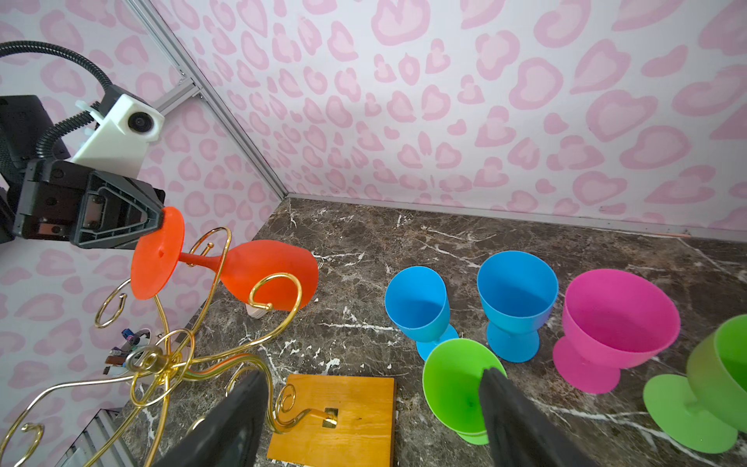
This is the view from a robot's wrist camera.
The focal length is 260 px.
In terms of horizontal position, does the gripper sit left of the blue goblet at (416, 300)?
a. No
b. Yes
b

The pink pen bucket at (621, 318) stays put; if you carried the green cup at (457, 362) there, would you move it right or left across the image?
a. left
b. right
b

